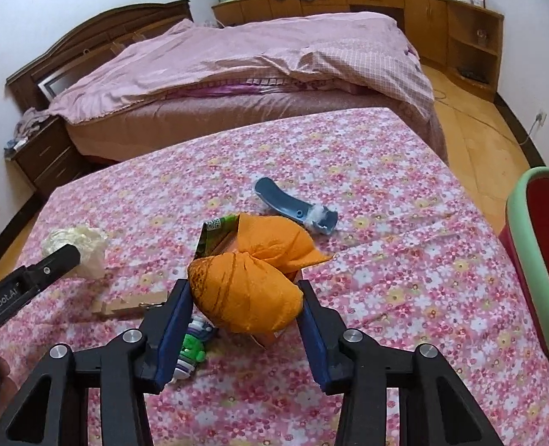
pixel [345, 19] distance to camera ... 125.7 centimetres
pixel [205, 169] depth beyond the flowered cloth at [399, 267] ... 11.1 centimetres
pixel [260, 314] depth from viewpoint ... 10.1 centimetres
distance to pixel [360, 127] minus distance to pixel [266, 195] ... 7.9 centimetres
